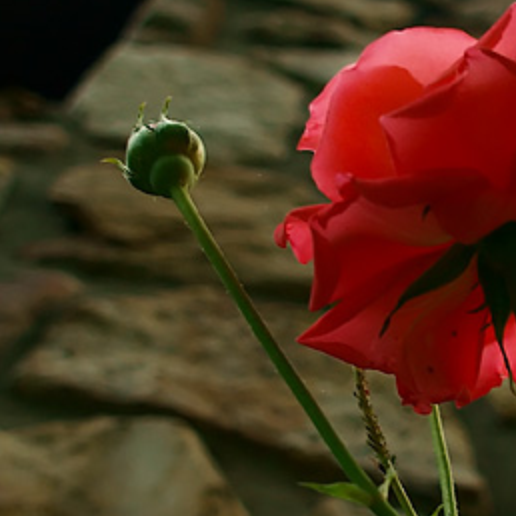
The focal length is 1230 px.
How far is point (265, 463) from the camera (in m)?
0.745
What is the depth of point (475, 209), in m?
0.251
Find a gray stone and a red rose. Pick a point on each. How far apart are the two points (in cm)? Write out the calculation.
Gray stone: at (227, 379), depth ≈ 79.5 cm
Red rose: at (493, 195), depth ≈ 25.2 cm
Offset across the image ≈ 17.8 cm
Depth offset = 79.5 - 25.2 = 54.3 cm
Straight-line distance = √(offset across the image² + depth offset²) = √(17.8² + 54.3²) = 57.1 cm
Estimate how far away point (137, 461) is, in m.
0.704
